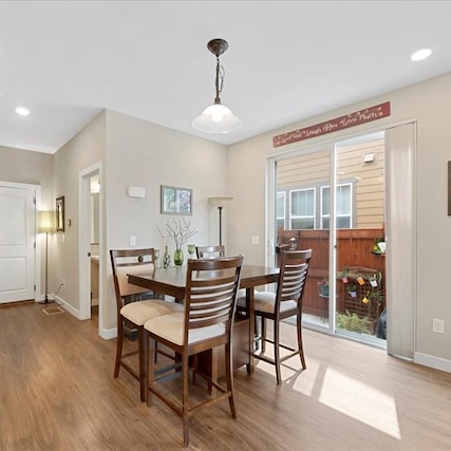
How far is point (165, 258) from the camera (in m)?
3.973
